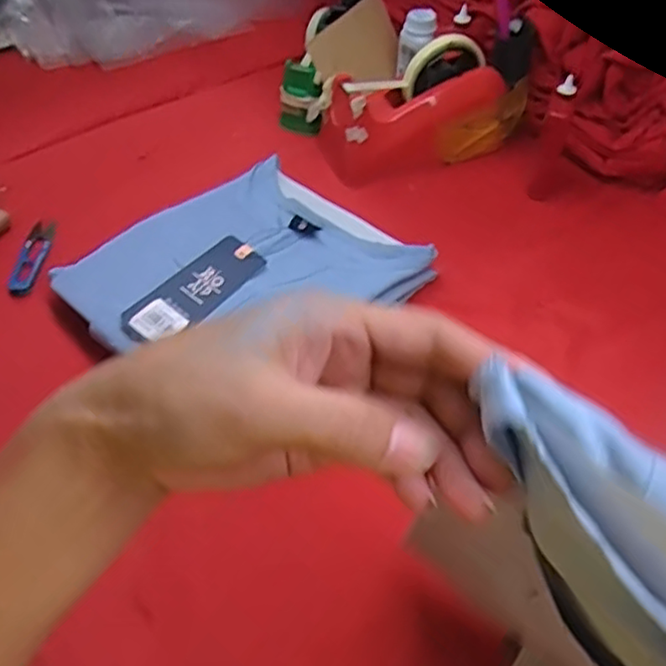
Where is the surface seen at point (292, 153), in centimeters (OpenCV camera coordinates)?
(-4.6, -20.3, 75.4)

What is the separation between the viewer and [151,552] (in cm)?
41.3

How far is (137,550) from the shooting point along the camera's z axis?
0.412 meters

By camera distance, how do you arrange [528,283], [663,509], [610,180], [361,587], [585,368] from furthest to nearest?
[610,180] → [528,283] → [585,368] → [361,587] → [663,509]

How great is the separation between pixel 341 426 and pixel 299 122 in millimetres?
631

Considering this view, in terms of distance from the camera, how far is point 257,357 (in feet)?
0.656

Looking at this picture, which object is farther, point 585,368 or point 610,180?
point 610,180

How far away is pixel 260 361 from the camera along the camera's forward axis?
0.653 ft

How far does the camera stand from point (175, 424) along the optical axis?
7.77 inches

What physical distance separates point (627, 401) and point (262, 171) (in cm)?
39.3

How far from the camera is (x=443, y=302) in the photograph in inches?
22.79

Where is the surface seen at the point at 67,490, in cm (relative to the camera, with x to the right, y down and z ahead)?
(-9.0, 5.3, 22.4)

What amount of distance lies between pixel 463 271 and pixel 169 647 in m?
0.389

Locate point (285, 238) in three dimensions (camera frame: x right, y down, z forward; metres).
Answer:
(-0.042, -0.083, 0.586)

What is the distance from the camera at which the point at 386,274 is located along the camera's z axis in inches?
22.18

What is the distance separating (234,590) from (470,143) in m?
0.514

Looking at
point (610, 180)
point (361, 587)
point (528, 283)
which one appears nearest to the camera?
point (361, 587)

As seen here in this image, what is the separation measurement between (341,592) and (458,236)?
360mm

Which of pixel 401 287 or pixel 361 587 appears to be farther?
pixel 401 287

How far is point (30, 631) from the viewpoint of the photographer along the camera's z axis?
0.794ft

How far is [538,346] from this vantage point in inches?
22.09

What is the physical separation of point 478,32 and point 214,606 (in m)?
0.637

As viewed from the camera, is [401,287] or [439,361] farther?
[401,287]
